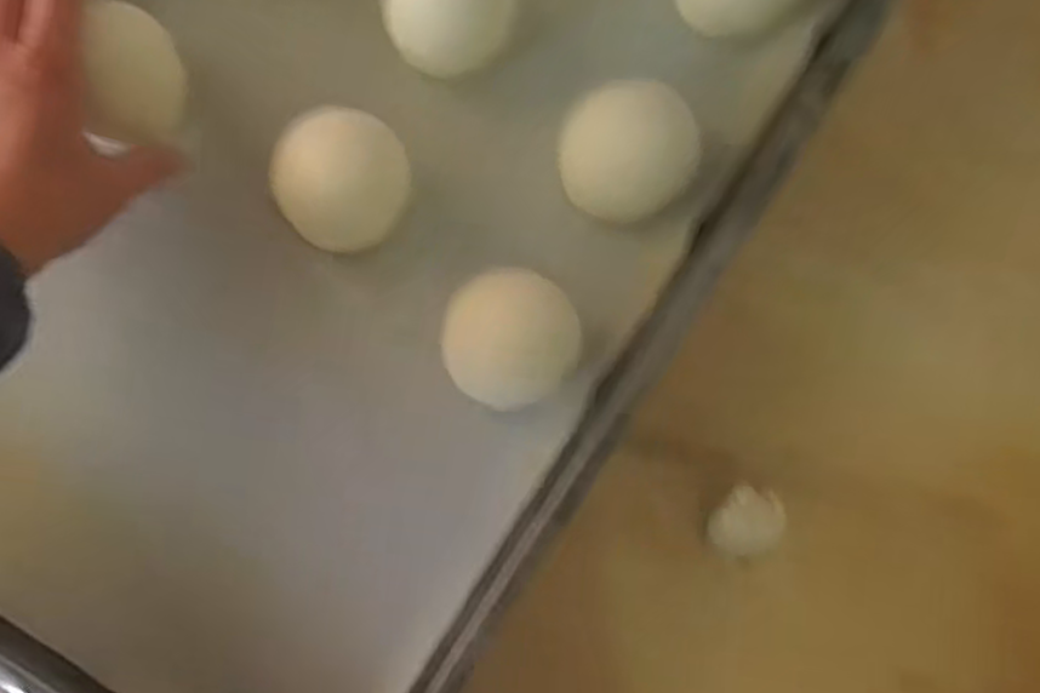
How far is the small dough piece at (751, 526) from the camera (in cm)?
52.5
